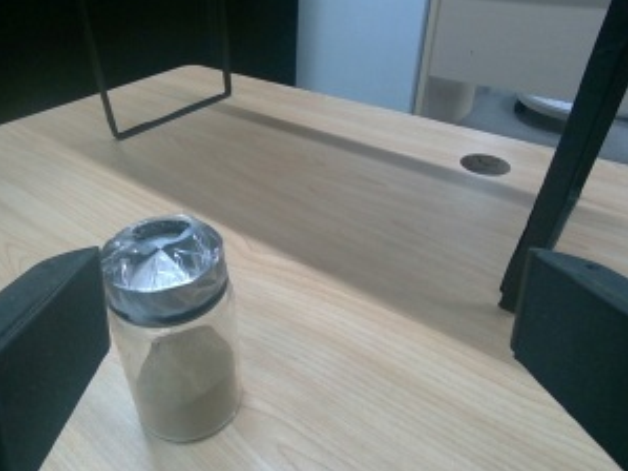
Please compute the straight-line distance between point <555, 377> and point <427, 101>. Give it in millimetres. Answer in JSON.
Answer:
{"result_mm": 1985}
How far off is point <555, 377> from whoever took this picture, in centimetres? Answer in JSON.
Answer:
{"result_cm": 9.0}
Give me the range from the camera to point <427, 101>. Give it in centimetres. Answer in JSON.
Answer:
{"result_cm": 194.3}
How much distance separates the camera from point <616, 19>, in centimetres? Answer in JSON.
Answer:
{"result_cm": 21.4}
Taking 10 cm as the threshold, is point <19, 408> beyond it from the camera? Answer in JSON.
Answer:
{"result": false}
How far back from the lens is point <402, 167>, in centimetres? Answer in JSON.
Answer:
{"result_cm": 50.2}
